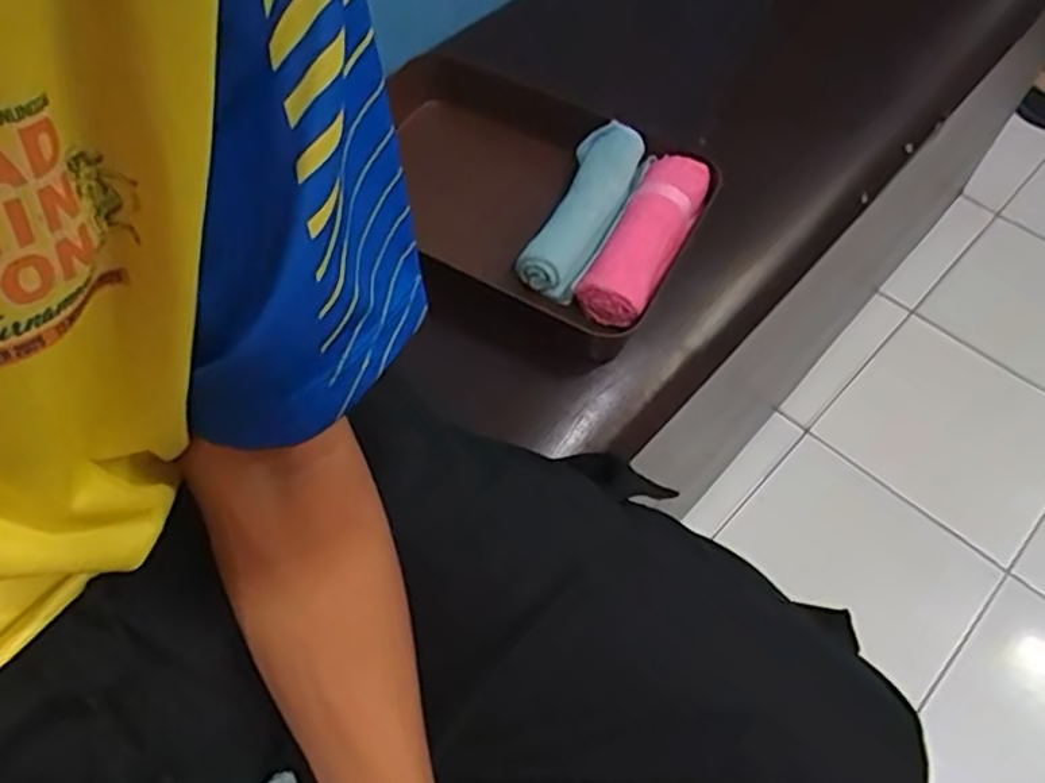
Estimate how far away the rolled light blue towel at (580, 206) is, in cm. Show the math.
Edges: (628, 125), (537, 293)
Physical size ≈ 13.6 cm
Size in pixels = √((628 − 537)² + (293 − 125)²) = 191 px
Focal length ≈ 790 px
Distance = focal length × physical size / size in pixels = 790 × 13.6 / 191 = 56.3 cm
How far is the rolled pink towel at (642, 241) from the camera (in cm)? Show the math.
Edges: (694, 158), (595, 322)
Physical size ≈ 13.5 cm
Size in pixels = √((694 − 595)² + (322 − 158)²) = 192 px
Distance = focal length × physical size / size in pixels = 790 × 13.5 / 192 = 55.5 cm
